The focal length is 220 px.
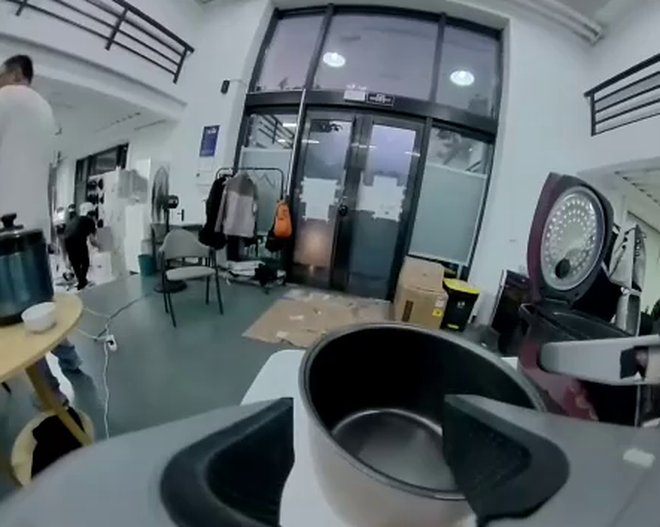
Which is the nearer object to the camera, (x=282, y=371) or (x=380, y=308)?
(x=282, y=371)

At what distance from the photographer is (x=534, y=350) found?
0.29 metres

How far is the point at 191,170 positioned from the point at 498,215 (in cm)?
414.3

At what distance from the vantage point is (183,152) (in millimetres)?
3011

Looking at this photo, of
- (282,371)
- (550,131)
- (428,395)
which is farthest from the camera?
(550,131)

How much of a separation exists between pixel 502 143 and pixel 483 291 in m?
1.88

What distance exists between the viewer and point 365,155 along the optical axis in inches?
108.93

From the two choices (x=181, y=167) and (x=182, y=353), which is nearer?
(x=182, y=353)

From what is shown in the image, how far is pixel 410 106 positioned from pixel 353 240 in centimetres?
190.0

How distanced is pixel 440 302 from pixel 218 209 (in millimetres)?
2799

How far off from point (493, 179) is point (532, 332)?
2824mm

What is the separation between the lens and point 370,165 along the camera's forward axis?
2.78m

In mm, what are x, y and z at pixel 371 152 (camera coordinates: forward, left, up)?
(2743, -496, 1438)

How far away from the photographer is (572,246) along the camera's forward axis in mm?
318

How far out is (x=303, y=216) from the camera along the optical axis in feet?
10.16

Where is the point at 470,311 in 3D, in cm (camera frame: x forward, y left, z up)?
(216.7, -156.2, -52.6)

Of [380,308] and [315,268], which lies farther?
[315,268]

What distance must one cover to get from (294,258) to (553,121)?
3998 millimetres

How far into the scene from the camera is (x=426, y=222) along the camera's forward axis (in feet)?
8.93

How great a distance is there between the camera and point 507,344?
1710 mm

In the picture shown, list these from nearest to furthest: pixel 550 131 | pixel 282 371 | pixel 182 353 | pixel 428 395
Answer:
1. pixel 428 395
2. pixel 282 371
3. pixel 182 353
4. pixel 550 131

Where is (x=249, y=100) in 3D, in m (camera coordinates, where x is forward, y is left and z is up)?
(2.935, 1.225, 2.366)

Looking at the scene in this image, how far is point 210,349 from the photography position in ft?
5.13
